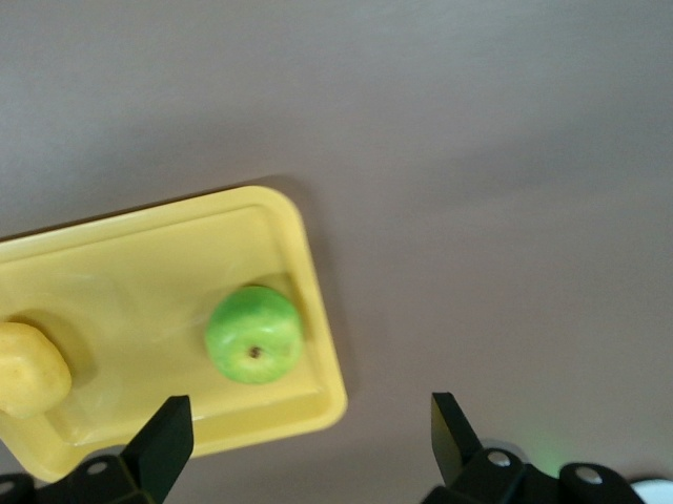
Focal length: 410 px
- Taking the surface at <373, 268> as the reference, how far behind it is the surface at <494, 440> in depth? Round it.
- 11 centimetres
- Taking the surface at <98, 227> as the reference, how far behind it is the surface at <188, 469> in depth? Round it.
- 15 centimetres
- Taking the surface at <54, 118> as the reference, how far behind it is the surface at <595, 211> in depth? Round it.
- 7 centimetres
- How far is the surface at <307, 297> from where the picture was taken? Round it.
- 35 centimetres
